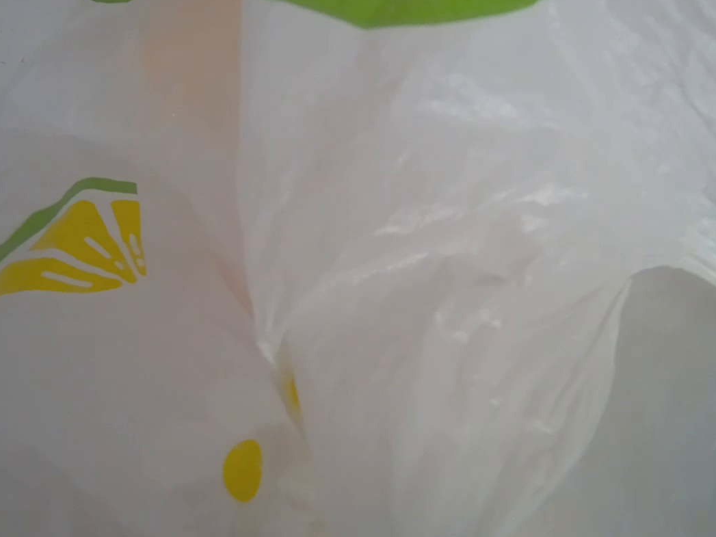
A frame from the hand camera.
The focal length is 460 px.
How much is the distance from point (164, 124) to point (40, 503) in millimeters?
151 millimeters

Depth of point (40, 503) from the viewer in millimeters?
Looks like 161 millimeters.

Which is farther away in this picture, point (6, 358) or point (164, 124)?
Point (164, 124) lies farther out.

